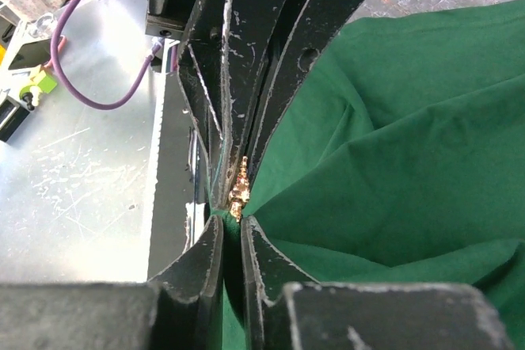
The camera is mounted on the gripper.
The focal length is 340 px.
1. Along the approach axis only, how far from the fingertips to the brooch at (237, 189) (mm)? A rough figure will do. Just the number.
15
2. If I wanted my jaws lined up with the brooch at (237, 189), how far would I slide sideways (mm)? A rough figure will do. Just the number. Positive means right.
2
